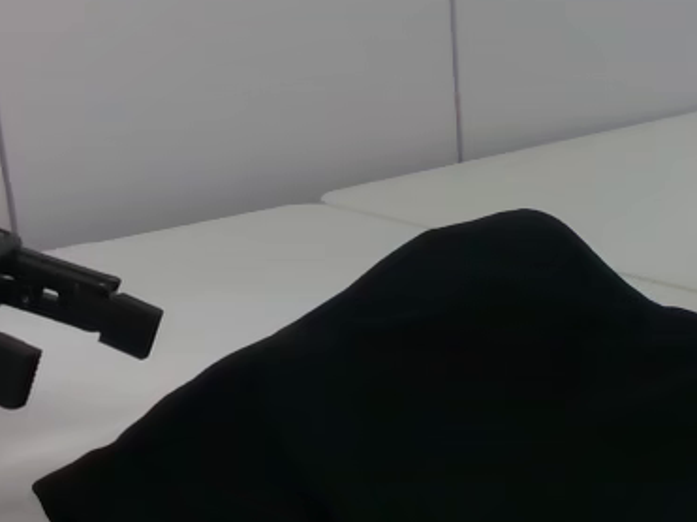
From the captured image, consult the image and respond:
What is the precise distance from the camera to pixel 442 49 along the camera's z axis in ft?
3.297

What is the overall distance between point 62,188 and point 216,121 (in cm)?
12.9

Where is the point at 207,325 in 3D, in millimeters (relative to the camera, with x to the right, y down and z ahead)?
(-74, 34, 617)

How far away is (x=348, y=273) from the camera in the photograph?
69.5 centimetres

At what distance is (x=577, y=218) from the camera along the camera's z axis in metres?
0.781

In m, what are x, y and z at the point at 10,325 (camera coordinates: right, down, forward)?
(-0.183, 0.035, 0.649)

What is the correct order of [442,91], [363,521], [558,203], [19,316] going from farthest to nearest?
[442,91] → [558,203] → [19,316] → [363,521]

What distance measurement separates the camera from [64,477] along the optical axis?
1.417 ft

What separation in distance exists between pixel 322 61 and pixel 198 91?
111 mm

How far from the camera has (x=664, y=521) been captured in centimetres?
36.3

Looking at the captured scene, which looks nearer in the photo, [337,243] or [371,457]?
[371,457]

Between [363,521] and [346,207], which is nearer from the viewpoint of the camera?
[363,521]

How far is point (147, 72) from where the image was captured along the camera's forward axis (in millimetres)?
877

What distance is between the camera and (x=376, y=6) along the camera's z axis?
3.154ft

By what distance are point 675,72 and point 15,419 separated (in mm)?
845

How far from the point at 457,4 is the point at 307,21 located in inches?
5.96

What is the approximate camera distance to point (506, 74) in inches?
41.17

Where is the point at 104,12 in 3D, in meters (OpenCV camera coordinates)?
(-0.178, -0.183, 0.853)

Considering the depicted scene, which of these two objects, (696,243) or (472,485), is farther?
(696,243)

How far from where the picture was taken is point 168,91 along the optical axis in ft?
2.916

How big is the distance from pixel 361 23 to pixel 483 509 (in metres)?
0.643

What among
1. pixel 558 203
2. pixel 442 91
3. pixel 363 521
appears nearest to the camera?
pixel 363 521

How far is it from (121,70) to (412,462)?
1.757 ft
